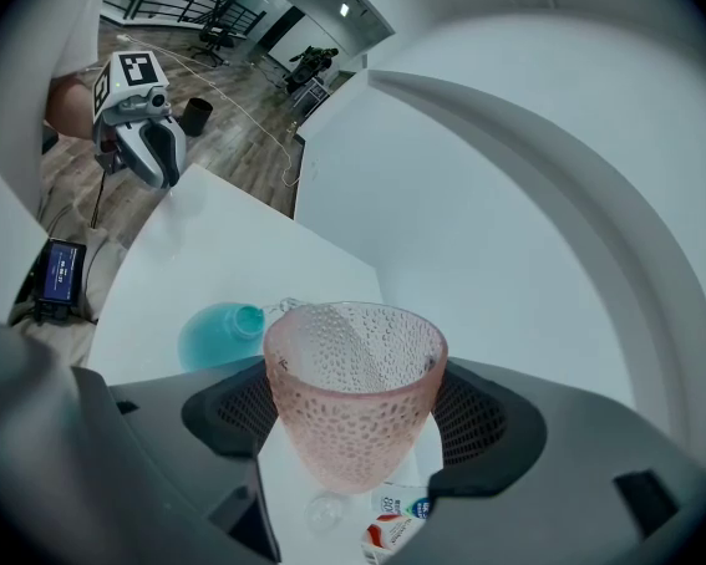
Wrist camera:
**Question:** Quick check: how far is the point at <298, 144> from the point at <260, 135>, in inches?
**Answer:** 26.2 in

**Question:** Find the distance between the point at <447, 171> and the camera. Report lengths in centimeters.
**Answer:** 64.6 cm

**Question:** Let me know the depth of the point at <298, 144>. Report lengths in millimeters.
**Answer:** 2206 mm

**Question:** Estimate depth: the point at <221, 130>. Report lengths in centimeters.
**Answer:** 121.7 cm

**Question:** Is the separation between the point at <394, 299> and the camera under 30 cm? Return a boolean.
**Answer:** false

